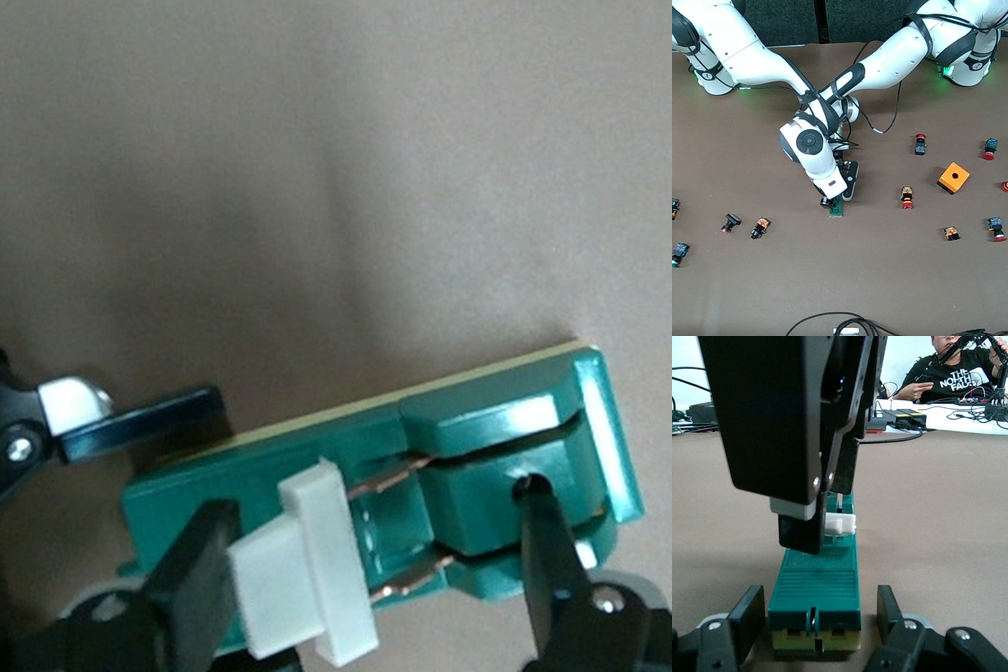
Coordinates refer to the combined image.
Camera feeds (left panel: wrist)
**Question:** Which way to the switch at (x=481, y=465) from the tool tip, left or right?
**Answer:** right

